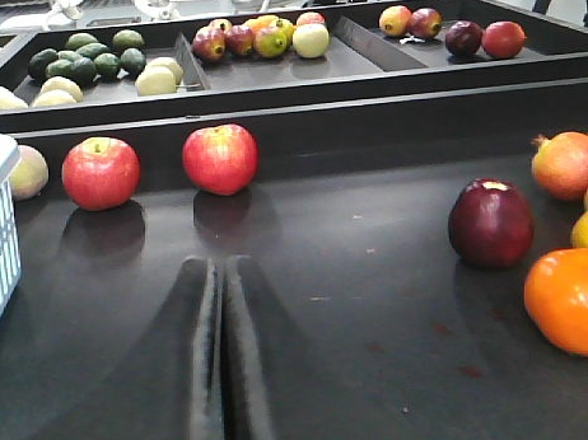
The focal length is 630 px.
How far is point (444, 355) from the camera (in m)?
0.503
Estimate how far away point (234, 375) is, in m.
0.094
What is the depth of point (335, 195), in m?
0.792
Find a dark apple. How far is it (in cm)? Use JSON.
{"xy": [491, 224], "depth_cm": 58.2}
